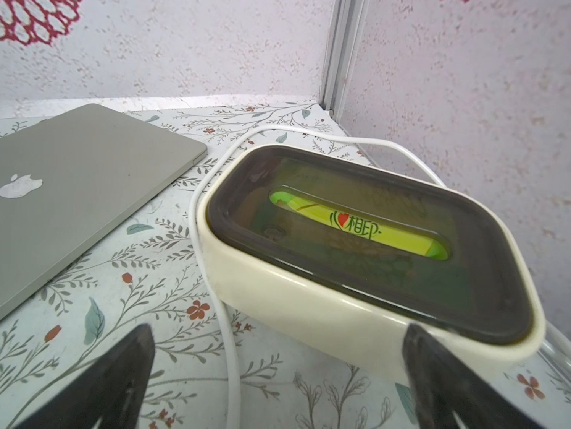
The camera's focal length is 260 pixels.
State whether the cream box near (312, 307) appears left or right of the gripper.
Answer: right
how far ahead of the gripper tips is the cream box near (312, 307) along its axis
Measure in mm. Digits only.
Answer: 37
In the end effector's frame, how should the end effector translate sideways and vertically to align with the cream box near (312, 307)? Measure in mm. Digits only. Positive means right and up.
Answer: [18, -26]
